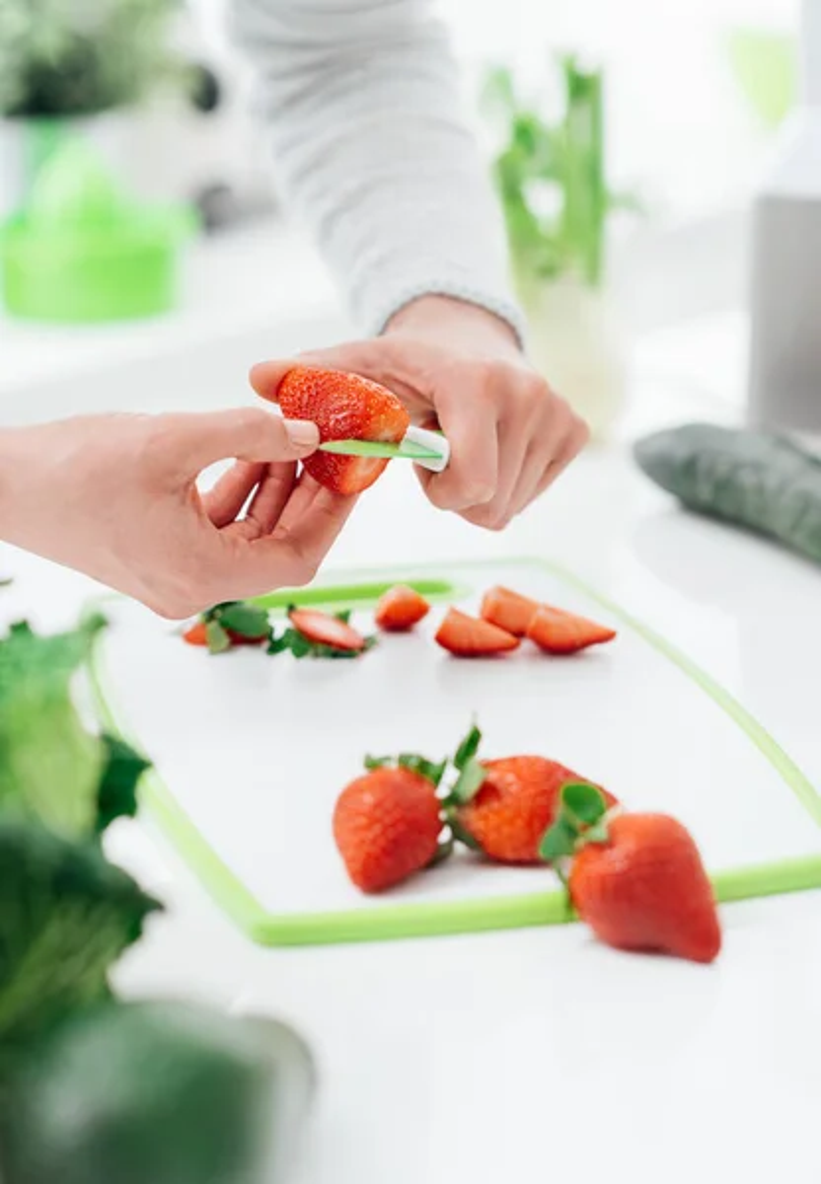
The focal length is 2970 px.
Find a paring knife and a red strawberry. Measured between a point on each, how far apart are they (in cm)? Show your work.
Paring knife: pixel (405, 450), depth ≈ 88.0 cm
Red strawberry: pixel (636, 879), depth ≈ 77.9 cm
Gap across the image ≈ 13.2 cm
Depth gap = 88.0 − 77.9 = 10.1 cm
Distance = √(gap across the image² + depth gap²) = √(13.2² + 10.1²) = 16.6 cm
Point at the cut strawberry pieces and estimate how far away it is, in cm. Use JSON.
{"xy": [565, 632], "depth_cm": 98.0}
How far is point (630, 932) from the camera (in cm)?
78.8
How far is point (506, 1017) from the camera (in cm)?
76.7
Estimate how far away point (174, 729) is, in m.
0.92
